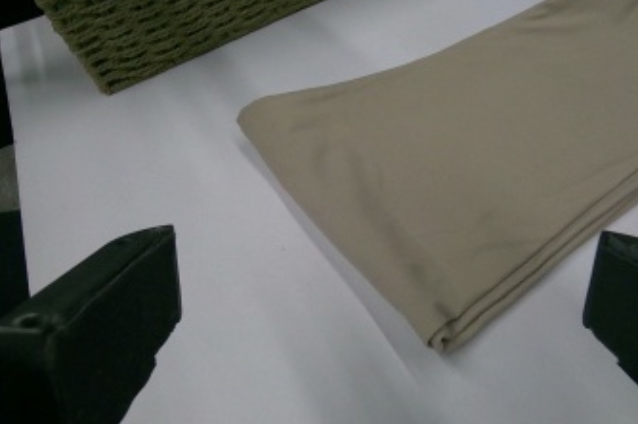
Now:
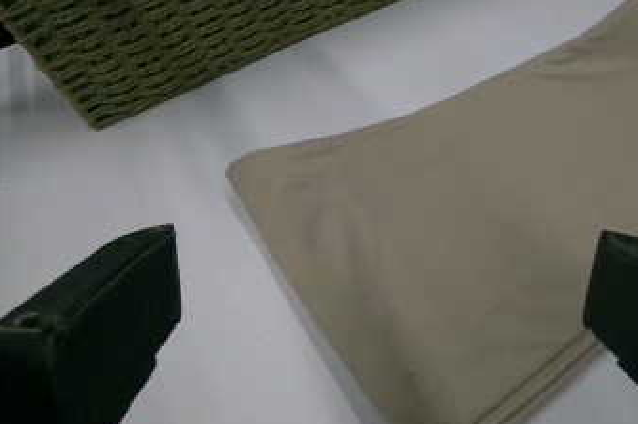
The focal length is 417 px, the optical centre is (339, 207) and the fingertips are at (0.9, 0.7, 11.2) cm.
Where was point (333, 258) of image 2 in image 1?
[339, 181]
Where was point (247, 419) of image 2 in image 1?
[270, 319]
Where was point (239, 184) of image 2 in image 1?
[250, 126]
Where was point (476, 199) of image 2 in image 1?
[465, 131]
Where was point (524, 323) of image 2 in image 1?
[511, 226]
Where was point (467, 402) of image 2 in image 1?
[463, 288]
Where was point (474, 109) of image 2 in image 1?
[461, 59]
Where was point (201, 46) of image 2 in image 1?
[206, 14]
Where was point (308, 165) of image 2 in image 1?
[313, 108]
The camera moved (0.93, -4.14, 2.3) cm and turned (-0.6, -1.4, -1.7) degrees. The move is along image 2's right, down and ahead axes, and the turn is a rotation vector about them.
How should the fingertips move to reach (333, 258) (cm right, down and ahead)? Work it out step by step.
Same point in image 1: (339, 181)
Lens distortion: small
Without the rotation = (339, 181) rotated by (0.6, 1.4, 1.7) degrees = (350, 177)
Disparity in y = 177 − 258 = -81 px
Pixels from centre = 177 − 207 = -30 px
Depth = (focal length × move down − pixels from centre × move ahead) ÷ disparity = (417 × (-4.14) − (-30) × 2.3) ÷ (-81) = (-1726.38 − (-69)) ÷ (-81) = -1657.38 ÷ (-81) = 20.5 cm
Right of the camera = (x − centre x) × depth ÷ focal length = (333 − 339) × 20.5 ÷ 417 = -0.3 cm
Down from the camera = (y − centre y) × depth ÷ focal length = (258 − 207) × 20.5 ÷ 417 = 2.5 cm
From the fingertips = (right, down, depth) − fingertips = (-0.3, 2.5, 20.5) − (0.9, 0.7, 11.2) = (-1.2, 1.8, 9.3) cm
Would the fingertips close on that exact spot? no
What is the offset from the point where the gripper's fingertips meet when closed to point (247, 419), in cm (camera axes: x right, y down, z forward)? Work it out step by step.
Same point in image 1: (270, 319)
Lens distortion: small
Without the rotation = (270, 319) rotated by (0.6, 1.4, 1.7) degrees = (277, 312)
Disparity in y = 312 − 419 = -107 px
Pixels from centre = 312 − 207 = 105 px
Depth = (focal length × move down − pixels from centre × move ahead) ÷ disparity = (417 × (-4.14) − 105 × 2.3) ÷ (-107) = (-1726.38 − 241.5) ÷ (-107) = -1967.88 ÷ (-107) = 18.4 cm
Right of the camera = (x − centre x) × depth ÷ focal length = (247 − 339) × 18.4 ÷ 417 = -4.1 cm
Down from the camera = (y − centre y) × depth ÷ focal length = (419 − 207) × 18.4 ÷ 417 = 9.4 cm
From the fingertips = (right, down, depth) − fingertips = (-4.1, 9.4, 18.4) − (0.9, 0.7, 11.2) = (-5.0, 8.7, 7.2) cm
Would the fingertips close on that exact spot? no
